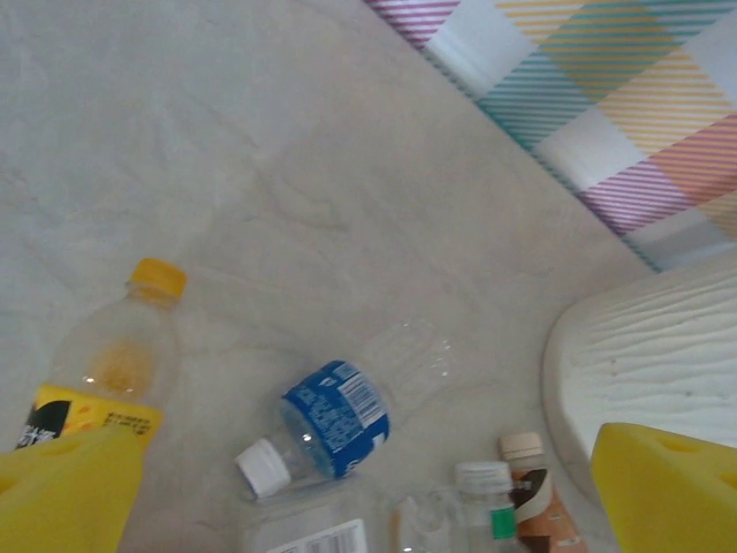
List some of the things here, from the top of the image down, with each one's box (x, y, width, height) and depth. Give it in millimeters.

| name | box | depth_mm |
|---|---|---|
| colorful checkered cloth | [366, 0, 371, 268] | 457 |
| white ribbed basket | [542, 252, 195, 247] | 332 |
| clear plastic container | [17, 259, 170, 188] | 262 |
| clear plastic container | [236, 320, 217, 179] | 268 |
| orange brown bottle | [500, 432, 87, 121] | 339 |
| clear plastic container | [456, 462, 74, 91] | 332 |
| clear plastic container | [240, 476, 149, 77] | 265 |
| clear plastic container | [389, 488, 80, 65] | 296 |
| clear bottle green label | [491, 506, 25, 33] | 316 |

